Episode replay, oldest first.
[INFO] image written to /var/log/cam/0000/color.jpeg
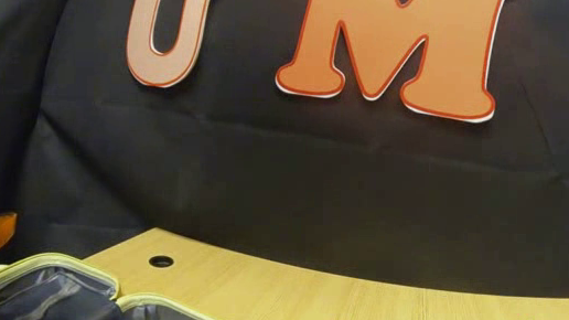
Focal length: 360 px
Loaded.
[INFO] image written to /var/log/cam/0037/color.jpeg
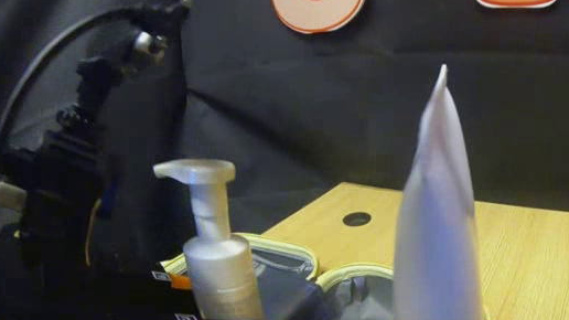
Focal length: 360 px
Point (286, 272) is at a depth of 0.451 m.
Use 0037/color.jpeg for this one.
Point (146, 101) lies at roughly 0.873 m from the camera.
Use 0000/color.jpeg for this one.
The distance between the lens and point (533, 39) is 0.424 m.
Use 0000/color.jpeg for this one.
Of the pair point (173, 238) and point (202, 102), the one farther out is point (173, 238).
